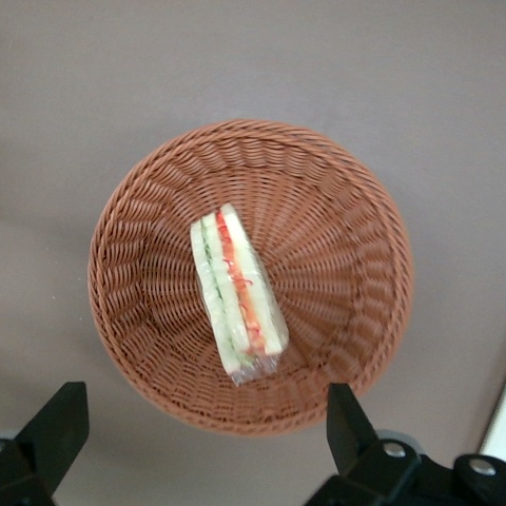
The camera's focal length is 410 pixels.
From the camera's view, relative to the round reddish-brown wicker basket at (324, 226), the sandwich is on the left.
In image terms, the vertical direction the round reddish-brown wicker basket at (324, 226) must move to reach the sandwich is down.
